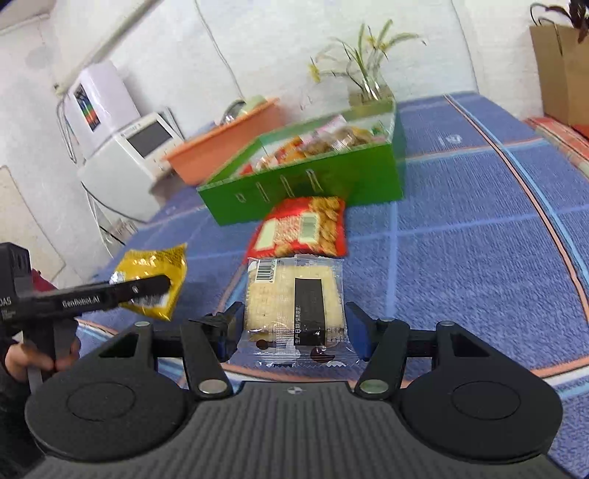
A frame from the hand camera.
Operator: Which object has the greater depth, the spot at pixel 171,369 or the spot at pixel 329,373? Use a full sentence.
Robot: Seen from the camera, of the spot at pixel 171,369 and the spot at pixel 329,373 the further one is the spot at pixel 171,369.
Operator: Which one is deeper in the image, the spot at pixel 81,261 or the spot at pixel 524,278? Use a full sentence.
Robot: Between the spot at pixel 524,278 and the spot at pixel 81,261, the greater distance from the camera belongs to the spot at pixel 81,261.
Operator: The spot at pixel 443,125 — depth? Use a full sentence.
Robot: The camera depth at the spot at pixel 443,125 is 16.1 inches.
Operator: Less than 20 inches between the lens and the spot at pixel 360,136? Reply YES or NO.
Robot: YES
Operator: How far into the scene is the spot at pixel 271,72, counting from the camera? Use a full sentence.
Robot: The distance between the camera and the spot at pixel 271,72 comes out to 26.6 inches.
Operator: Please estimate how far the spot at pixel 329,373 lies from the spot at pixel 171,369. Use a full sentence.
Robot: The vector from the spot at pixel 329,373 to the spot at pixel 171,369 has a length of 6.3 inches.
